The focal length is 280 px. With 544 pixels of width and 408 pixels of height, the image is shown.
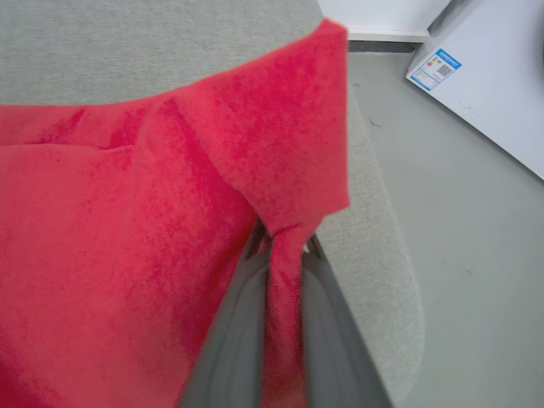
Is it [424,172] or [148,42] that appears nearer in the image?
[148,42]

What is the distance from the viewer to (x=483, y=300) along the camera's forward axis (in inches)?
22.97

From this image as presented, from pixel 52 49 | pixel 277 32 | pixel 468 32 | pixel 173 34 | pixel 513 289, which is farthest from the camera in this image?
pixel 513 289

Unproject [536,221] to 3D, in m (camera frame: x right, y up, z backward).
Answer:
(0.700, -0.048, -0.689)

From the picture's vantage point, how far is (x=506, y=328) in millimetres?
572

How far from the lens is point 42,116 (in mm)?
159

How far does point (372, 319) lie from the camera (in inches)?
7.36

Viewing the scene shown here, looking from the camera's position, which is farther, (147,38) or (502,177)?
(502,177)

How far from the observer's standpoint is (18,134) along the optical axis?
155 millimetres

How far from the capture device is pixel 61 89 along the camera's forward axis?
167 millimetres

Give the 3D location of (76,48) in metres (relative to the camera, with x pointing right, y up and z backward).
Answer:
(-0.128, 0.102, -0.177)

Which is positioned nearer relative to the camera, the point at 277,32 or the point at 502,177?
the point at 277,32

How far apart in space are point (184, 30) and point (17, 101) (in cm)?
11.9

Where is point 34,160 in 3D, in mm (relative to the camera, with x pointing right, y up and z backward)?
(-126, 23, -145)

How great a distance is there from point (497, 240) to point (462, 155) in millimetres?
227

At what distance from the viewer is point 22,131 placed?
15.6 centimetres

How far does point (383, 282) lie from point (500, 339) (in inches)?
23.33

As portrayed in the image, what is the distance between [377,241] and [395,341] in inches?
2.76

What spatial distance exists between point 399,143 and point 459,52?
21.8cm

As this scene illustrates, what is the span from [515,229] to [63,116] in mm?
911

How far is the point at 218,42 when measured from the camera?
211mm

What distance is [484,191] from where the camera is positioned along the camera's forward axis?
0.677 metres

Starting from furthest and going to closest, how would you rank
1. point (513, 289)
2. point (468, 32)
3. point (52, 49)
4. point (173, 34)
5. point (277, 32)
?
point (513, 289)
point (468, 32)
point (277, 32)
point (173, 34)
point (52, 49)
